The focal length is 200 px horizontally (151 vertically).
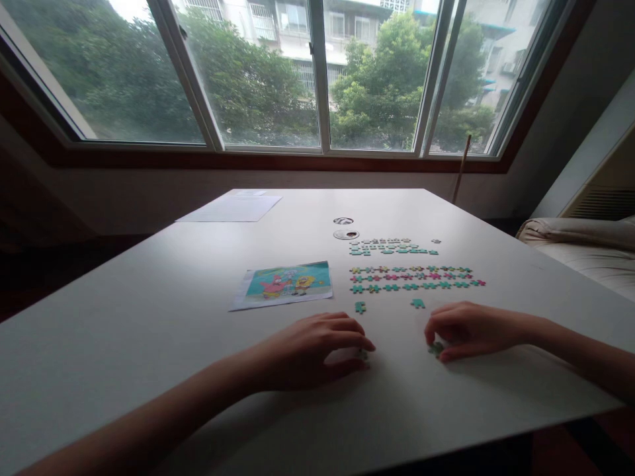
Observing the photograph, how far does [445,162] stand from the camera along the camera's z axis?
1.398 meters

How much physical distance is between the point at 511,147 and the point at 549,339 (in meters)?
2.216

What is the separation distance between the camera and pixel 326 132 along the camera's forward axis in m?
1.373

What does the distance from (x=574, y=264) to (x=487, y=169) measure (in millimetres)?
1213

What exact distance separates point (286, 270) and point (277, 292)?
6.4 cm

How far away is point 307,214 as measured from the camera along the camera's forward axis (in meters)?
0.804

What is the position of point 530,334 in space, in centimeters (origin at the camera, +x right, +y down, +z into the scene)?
(22.6, 14.0, 17.2)

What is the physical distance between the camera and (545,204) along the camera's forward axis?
1248mm

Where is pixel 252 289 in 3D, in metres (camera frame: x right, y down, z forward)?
(-0.100, 0.112, 0.379)

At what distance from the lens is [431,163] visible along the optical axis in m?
1.394

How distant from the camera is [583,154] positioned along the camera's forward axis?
0.947 m

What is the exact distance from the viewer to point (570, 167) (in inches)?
40.73

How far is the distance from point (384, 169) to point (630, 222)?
1689 mm

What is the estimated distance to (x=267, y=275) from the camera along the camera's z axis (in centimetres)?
40.8

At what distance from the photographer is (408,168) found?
4.669 feet

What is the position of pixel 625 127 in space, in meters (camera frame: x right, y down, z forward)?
(1.749, -0.853, 0.731)

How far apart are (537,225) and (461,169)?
81.1 cm
